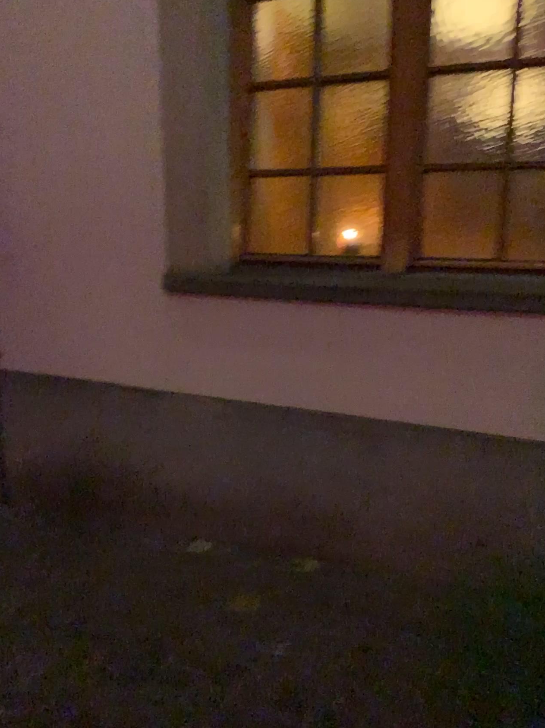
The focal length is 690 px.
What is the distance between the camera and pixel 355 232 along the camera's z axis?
2564mm

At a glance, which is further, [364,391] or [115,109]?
[115,109]

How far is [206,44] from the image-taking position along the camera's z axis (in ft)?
8.48

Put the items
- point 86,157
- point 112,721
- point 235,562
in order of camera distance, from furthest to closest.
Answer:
point 86,157, point 235,562, point 112,721

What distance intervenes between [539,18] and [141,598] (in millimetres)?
2339

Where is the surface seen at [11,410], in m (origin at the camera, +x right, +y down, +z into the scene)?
(-1.21, 0.22, 3.18)

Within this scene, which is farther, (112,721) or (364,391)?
(364,391)

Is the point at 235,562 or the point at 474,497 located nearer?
the point at 474,497

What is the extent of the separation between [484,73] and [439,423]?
1182 millimetres

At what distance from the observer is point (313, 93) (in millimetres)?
2546

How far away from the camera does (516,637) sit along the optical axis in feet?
6.88

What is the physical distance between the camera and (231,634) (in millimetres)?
2149

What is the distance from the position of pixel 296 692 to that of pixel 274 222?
166 centimetres

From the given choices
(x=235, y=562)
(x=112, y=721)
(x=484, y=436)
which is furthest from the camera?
(x=235, y=562)

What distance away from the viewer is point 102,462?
2994mm

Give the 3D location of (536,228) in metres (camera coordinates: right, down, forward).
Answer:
(0.89, -0.45, 2.32)

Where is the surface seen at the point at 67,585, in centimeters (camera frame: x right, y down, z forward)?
(-75, 81, 250)

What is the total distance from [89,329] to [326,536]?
4.31 feet

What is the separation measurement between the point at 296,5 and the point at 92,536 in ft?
7.35

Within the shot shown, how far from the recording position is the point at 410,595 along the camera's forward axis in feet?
7.62

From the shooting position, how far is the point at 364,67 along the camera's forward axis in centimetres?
244

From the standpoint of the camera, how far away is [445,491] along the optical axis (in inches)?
91.9

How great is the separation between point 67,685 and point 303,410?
3.84 ft
